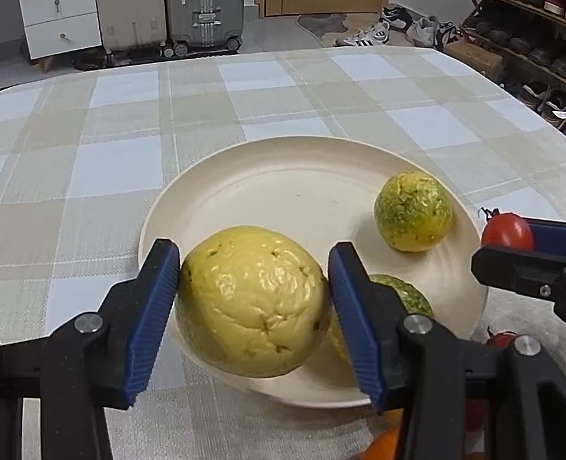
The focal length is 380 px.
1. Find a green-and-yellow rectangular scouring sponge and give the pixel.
The camera can't see the green-and-yellow rectangular scouring sponge from here.
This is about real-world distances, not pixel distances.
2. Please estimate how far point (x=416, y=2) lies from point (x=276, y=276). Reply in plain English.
254.7 cm or so.
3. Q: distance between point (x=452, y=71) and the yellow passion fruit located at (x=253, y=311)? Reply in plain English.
The distance is about 48.4 cm.
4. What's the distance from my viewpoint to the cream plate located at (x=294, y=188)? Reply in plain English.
Maybe 26.0 cm.
